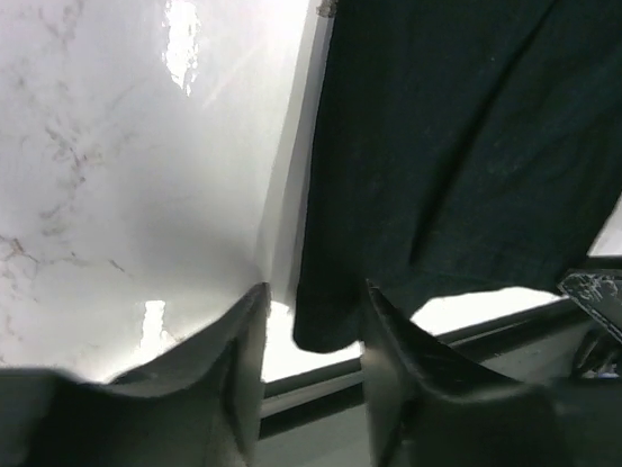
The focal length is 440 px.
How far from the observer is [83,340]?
4.95 inches

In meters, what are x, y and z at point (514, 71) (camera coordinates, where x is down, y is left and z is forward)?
(-0.059, -0.074, 0.159)

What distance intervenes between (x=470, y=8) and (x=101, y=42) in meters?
0.10

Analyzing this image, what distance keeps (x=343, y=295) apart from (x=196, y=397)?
10.5 centimetres

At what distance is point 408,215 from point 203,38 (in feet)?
0.32

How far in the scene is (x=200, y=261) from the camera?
134 mm

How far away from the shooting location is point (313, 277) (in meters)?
0.15

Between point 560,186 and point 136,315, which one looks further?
point 560,186

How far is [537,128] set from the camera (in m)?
0.18

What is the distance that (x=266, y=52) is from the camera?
0.367 ft

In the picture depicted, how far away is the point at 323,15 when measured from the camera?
11.5 centimetres

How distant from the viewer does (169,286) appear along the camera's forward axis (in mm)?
132

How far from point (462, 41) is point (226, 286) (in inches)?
4.28

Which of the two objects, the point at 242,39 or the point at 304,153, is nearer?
the point at 242,39

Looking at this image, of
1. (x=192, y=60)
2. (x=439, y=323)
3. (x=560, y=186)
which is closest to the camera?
(x=192, y=60)

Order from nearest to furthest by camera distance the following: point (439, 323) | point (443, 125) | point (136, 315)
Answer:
point (136, 315)
point (443, 125)
point (439, 323)

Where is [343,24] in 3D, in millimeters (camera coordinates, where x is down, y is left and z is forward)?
(-55, -9, 116)

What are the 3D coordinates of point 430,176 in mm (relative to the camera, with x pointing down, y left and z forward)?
(-21, -44, 164)

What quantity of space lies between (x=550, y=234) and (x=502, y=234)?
43 mm

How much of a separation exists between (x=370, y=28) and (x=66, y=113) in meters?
0.08

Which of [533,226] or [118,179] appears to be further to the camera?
[533,226]

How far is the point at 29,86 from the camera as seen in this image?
0.09 meters

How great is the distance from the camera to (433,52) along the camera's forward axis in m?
0.14
